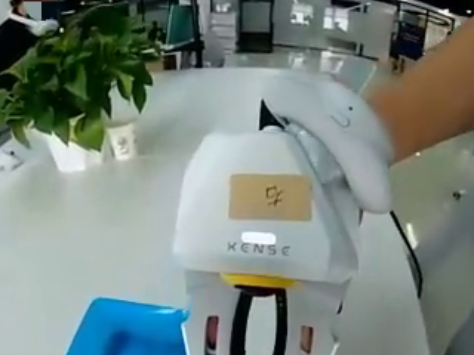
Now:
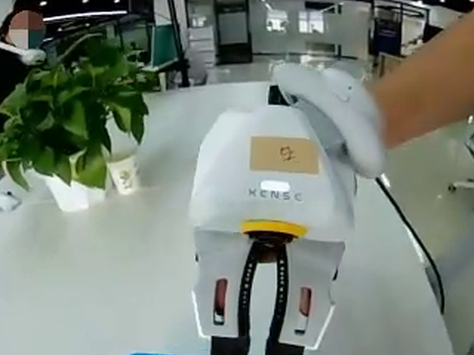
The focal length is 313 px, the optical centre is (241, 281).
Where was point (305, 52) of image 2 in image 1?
[326, 48]
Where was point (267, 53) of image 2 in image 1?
[288, 45]
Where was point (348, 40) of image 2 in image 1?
[371, 40]
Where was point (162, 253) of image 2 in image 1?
[146, 216]
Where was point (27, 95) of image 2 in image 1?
[37, 58]
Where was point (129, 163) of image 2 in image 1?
[128, 130]
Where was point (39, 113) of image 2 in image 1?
[45, 74]
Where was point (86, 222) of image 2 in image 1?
[81, 183]
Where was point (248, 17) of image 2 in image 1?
[272, 7]
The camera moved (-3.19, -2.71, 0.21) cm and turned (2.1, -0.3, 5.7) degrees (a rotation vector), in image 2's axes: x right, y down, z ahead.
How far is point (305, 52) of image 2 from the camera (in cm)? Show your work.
Same point in image 1: (326, 48)
Lens distortion: too large to triangulate
Estimated depth ≈ 429.7 cm
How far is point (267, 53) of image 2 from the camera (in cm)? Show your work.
Same point in image 1: (288, 45)
Lens distortion: too large to triangulate
Estimated depth ≈ 443.4 cm
